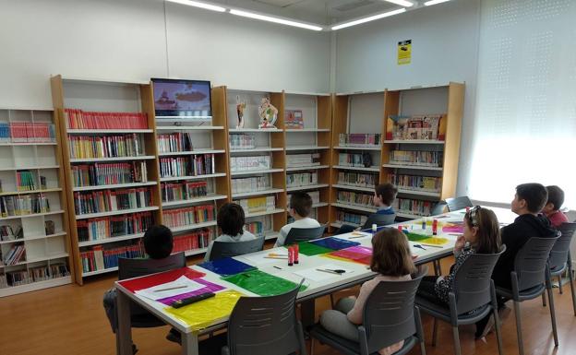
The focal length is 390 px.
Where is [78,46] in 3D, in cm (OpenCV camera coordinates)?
(-248, -156, 463)

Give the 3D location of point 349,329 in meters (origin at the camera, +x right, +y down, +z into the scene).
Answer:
(0.34, 0.84, 2.14)

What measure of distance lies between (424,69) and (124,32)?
421cm

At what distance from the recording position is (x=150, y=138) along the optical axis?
16.2 ft

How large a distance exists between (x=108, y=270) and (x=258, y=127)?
287cm

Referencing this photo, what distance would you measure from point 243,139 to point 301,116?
1358 millimetres

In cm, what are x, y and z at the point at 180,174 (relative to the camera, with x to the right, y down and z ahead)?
(-143, -4, 518)

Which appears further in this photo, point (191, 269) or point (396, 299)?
point (191, 269)

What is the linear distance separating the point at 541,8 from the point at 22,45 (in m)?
5.96

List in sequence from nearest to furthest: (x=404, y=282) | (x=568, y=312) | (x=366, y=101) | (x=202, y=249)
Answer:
(x=404, y=282) → (x=568, y=312) → (x=202, y=249) → (x=366, y=101)

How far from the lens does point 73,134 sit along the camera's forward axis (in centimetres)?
441

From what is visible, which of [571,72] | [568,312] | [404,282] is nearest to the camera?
[404,282]

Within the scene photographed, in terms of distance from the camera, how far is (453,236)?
340cm

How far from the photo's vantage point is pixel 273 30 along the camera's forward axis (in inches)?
251

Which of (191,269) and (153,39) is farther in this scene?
(153,39)

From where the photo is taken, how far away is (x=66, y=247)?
4.63 meters

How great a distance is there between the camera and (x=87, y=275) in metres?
4.55

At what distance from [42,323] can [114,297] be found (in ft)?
5.40

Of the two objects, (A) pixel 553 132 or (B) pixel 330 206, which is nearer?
(A) pixel 553 132

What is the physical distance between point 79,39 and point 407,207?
4.91 m

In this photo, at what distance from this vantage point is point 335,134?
22.0 ft

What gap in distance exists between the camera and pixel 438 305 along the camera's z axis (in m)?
2.62

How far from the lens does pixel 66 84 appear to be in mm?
4562
